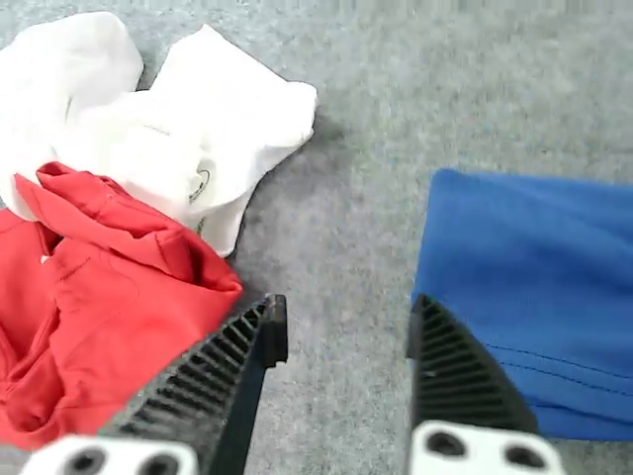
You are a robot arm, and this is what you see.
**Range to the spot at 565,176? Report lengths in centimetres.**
~22.1 cm

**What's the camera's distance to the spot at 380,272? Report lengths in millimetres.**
~233 mm

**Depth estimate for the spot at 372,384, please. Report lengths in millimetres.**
~221 mm

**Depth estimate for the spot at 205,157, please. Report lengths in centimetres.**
~25.8 cm

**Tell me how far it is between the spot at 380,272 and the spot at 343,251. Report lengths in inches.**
~0.9 in

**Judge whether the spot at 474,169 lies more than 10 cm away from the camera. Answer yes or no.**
yes

